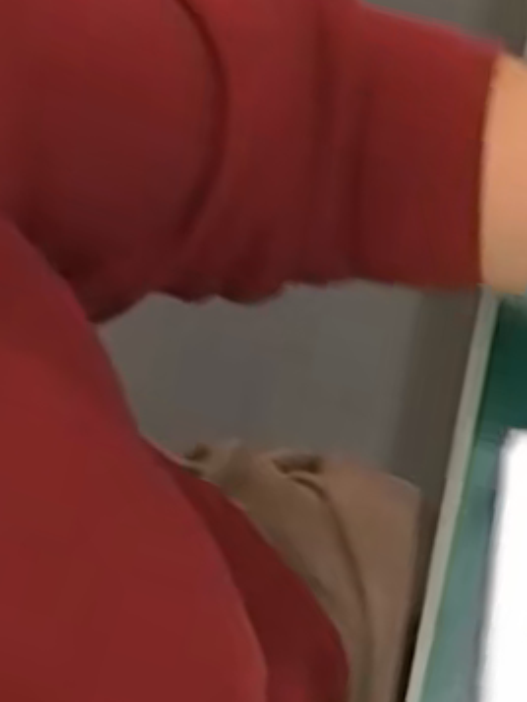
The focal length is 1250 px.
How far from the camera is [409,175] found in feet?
1.393

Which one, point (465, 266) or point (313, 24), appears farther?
point (465, 266)

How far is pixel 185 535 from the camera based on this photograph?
0.334 m

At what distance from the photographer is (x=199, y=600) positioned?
0.323 m

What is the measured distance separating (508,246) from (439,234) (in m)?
0.030

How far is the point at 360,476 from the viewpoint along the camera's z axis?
0.614m

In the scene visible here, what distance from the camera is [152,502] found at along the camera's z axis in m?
0.328

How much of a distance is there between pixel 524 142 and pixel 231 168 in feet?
0.306

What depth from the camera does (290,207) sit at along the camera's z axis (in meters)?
0.426

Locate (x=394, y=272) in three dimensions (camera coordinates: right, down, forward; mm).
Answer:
(46, -27, 445)

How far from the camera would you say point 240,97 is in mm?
401

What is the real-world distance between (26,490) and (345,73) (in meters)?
0.187

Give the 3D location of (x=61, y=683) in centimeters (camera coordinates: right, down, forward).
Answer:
(-4.5, 7.4, 27.3)

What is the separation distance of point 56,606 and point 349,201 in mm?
197

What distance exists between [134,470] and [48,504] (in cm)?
4.1

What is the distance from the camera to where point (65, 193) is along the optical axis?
1.073 ft

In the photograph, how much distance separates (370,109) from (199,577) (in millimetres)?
168

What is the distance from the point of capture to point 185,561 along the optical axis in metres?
0.328

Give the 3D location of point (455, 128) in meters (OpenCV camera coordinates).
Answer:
(0.063, -0.071, 0.417)
